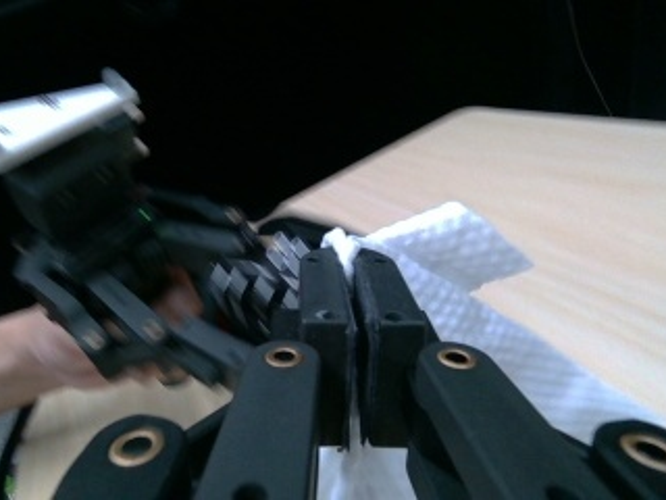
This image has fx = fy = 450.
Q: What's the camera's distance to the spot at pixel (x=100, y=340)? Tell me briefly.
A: Along the camera's viewing axis, the spot at pixel (x=100, y=340) is 6 inches out.
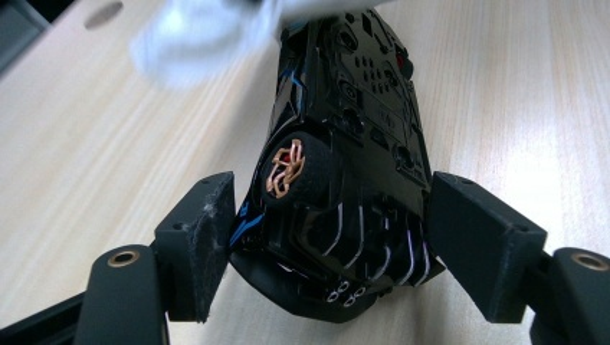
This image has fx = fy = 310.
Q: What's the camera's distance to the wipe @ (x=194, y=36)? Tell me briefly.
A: Along the camera's viewing axis, the wipe @ (x=194, y=36) is 3 inches out.
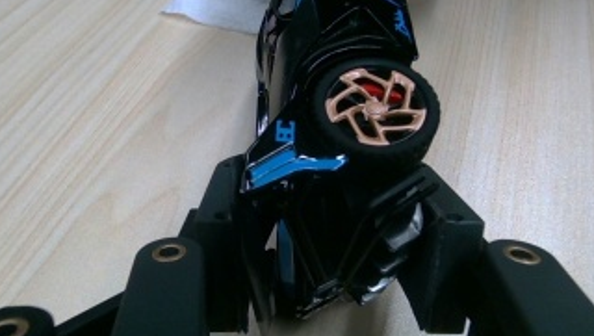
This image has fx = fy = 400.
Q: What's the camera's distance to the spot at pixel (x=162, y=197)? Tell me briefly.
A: Along the camera's viewing axis, the spot at pixel (x=162, y=197) is 5 inches out.
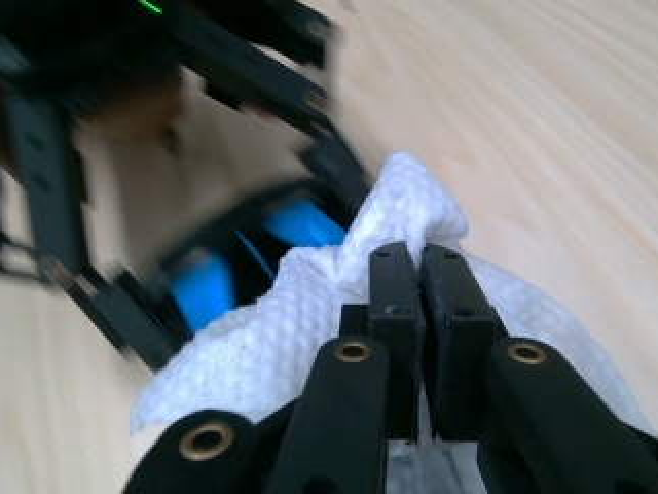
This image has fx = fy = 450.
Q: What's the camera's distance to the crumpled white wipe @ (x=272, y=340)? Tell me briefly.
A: Along the camera's viewing axis, the crumpled white wipe @ (x=272, y=340) is 3 inches out.
